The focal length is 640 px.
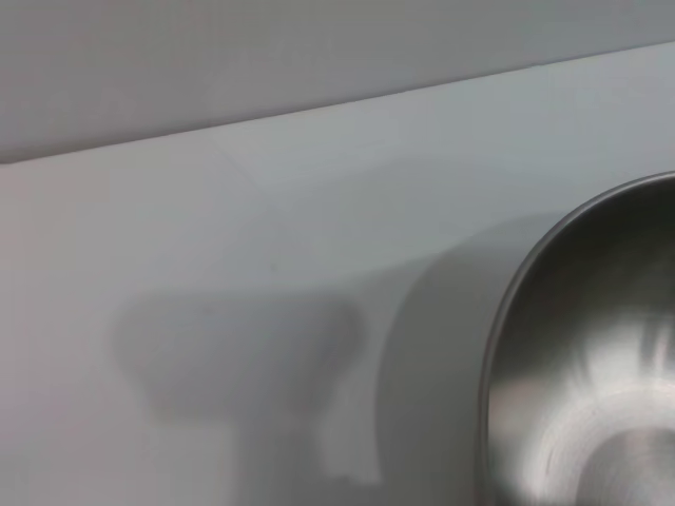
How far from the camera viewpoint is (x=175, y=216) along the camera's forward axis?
32.7 cm

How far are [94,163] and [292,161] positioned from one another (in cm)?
10.3

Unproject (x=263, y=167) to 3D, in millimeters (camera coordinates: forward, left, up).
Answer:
(350, 37, 48)

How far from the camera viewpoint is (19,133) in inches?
12.56

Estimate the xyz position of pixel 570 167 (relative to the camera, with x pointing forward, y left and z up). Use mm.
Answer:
(377, -139, 52)

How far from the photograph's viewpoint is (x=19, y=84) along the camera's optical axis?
293 mm

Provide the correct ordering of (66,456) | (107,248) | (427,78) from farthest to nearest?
1. (427,78)
2. (107,248)
3. (66,456)

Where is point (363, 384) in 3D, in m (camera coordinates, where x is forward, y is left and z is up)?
(0.291, -0.015, -0.058)

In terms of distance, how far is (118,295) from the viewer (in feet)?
0.988

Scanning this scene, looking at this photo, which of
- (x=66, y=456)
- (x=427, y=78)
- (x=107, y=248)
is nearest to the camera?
(x=66, y=456)

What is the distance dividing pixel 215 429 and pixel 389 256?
0.124m

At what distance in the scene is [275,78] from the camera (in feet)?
1.126

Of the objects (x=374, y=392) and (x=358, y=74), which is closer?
(x=374, y=392)

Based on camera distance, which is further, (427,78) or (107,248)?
(427,78)

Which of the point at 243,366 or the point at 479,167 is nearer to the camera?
the point at 243,366

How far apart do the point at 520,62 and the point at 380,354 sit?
0.724ft

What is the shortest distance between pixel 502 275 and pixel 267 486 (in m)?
0.160

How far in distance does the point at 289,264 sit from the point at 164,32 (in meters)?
0.122

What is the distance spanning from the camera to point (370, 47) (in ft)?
1.143

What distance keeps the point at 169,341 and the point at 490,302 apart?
0.158 meters

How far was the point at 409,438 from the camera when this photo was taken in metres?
0.280

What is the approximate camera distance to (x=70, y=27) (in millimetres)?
277

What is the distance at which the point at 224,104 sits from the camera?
1.138 feet
